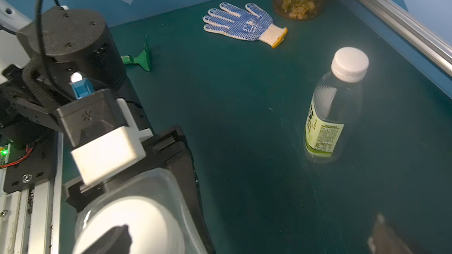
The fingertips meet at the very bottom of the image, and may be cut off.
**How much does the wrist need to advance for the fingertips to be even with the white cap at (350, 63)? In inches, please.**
9.1 inches from the fingertips.

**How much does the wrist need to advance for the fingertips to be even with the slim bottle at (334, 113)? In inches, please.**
9.3 inches from the fingertips.

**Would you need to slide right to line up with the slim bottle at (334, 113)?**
Yes

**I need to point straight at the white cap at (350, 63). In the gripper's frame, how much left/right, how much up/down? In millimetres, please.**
Aligning the claw with the white cap at (350, 63) in the gripper frame takes 113 millimetres to the right and 21 millimetres down.

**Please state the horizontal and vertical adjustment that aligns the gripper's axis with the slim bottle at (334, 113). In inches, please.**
Go 4.2 inches to the right and 3.5 inches down.

